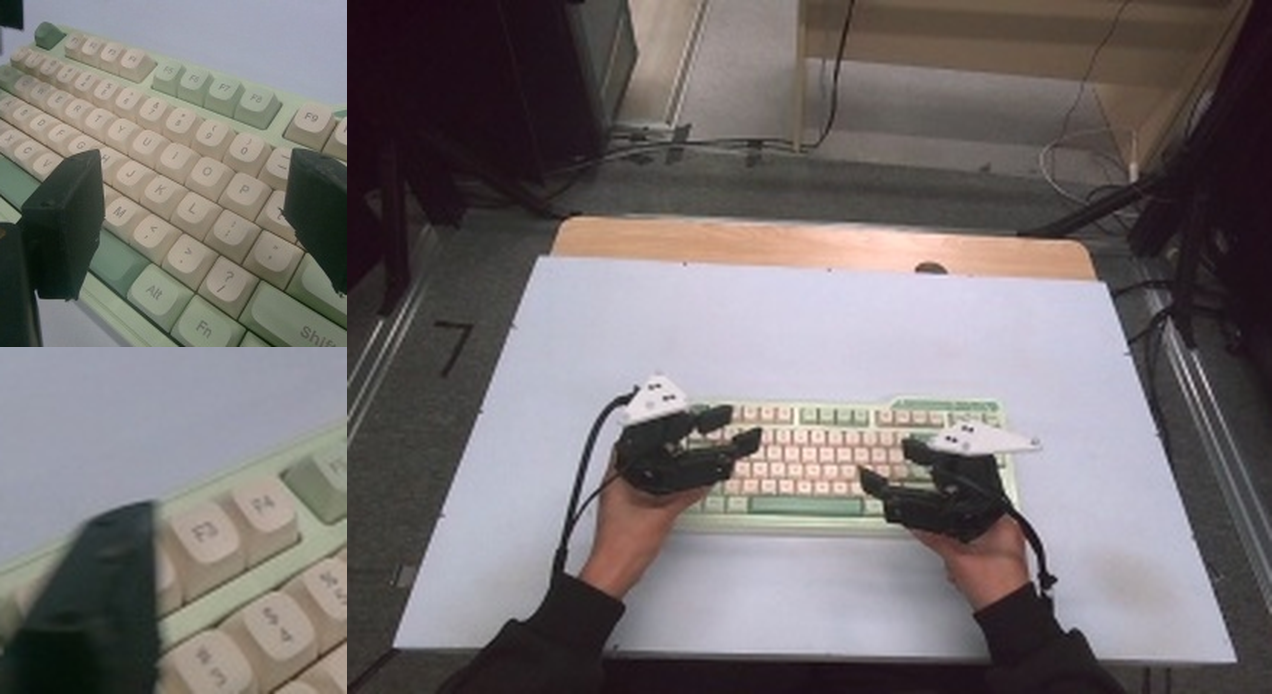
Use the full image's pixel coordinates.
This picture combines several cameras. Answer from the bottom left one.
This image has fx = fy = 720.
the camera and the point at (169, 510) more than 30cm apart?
No
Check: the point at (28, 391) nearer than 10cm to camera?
No
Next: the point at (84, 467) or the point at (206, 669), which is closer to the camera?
The point at (206, 669) is in front.
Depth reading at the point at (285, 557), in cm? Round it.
17cm or so.
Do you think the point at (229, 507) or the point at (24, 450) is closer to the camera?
I'd say the point at (229, 507).
